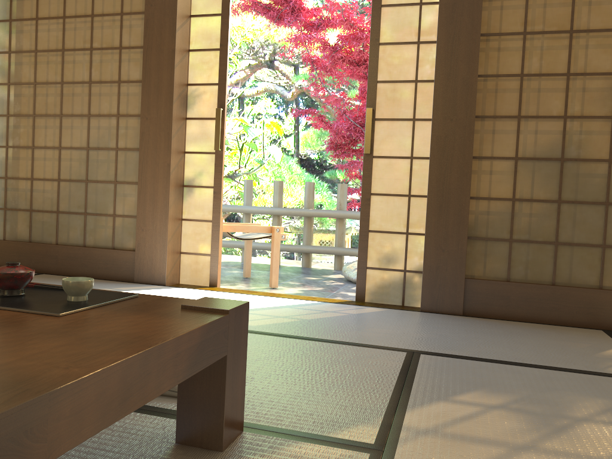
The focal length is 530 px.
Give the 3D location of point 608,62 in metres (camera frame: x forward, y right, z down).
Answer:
(3.07, 1.75, -0.97)

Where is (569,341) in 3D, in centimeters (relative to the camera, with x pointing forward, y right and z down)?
(267, 133, 57)

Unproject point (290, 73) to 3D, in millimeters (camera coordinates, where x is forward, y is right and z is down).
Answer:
(9763, -292, -2868)

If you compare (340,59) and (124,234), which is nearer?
(124,234)

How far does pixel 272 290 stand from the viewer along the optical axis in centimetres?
449

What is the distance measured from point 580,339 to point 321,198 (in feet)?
23.9

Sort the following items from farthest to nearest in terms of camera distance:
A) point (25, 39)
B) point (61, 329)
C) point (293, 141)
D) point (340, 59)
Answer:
point (293, 141), point (340, 59), point (25, 39), point (61, 329)

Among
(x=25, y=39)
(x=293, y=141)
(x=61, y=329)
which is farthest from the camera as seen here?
(x=293, y=141)

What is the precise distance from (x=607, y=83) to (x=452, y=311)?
161cm

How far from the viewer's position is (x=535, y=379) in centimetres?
201

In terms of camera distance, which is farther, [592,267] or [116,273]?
[116,273]

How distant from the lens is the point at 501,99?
3.23 metres

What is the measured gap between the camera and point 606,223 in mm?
3089

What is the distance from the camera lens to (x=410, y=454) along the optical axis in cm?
133

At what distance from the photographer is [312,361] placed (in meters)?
2.09

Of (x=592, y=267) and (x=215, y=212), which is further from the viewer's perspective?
(x=215, y=212)

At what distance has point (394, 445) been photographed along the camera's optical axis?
1376 mm

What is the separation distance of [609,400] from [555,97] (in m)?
1.96

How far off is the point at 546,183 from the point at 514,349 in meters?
1.20

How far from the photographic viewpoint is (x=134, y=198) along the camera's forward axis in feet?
13.0

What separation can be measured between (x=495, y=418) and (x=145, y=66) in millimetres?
3282

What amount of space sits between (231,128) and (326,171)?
1.91 metres

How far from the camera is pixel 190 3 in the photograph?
3882 millimetres
